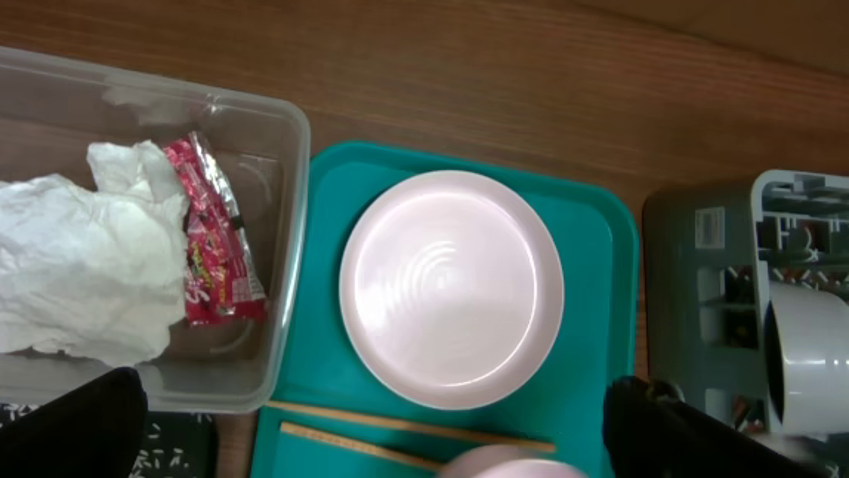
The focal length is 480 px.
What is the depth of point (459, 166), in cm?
40.9
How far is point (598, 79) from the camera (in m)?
0.46
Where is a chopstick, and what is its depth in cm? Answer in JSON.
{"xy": [394, 423], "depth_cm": 37.3}
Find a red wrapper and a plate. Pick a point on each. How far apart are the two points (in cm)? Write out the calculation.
Red wrapper: at (222, 284), depth ~ 35.2 cm
Plate: at (450, 270), depth ~ 39.9 cm
Offset in the image plane ~ 17.4 cm
Depth offset = 39.9 - 35.2 = 4.7 cm
Straight-line distance = sqrt(offset in the image plane**2 + depth offset**2) = sqrt(17.4**2 + 4.7**2) = 18.0 cm
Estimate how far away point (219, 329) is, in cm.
35.9
